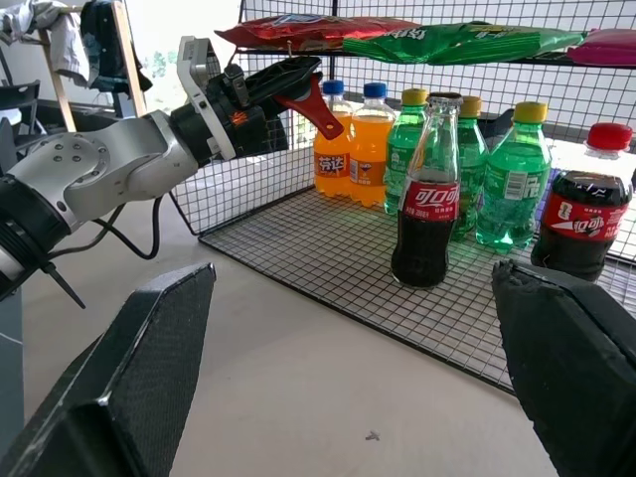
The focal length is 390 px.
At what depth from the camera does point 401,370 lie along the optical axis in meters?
0.288

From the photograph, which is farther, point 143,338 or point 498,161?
point 498,161

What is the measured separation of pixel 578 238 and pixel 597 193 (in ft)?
0.129

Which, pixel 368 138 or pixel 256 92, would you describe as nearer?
pixel 256 92

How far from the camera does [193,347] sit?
86 millimetres

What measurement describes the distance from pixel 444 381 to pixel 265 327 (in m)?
0.146

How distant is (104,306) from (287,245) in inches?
7.60

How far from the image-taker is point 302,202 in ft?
1.803

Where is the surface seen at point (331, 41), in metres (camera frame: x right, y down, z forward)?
(0.015, -0.174, 0.346)

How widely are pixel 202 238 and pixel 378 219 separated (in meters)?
0.218

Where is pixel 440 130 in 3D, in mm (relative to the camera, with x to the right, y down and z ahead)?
(107, -90, 331)

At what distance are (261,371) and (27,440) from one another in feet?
0.811

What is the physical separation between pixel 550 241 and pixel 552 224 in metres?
0.017

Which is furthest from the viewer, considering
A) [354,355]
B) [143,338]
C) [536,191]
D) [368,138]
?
[368,138]

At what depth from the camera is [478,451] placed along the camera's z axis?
23.1cm

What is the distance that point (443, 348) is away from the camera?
304 millimetres

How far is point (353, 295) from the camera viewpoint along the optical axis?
36.4 cm

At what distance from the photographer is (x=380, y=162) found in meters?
0.490

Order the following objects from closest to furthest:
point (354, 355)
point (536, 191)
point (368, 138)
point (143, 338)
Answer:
point (143, 338)
point (354, 355)
point (536, 191)
point (368, 138)

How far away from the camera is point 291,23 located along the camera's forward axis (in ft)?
1.197

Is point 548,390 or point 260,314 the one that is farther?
point 260,314

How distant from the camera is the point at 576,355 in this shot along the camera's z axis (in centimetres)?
6.7

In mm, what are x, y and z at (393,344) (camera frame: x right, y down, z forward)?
(63, 86, 312)
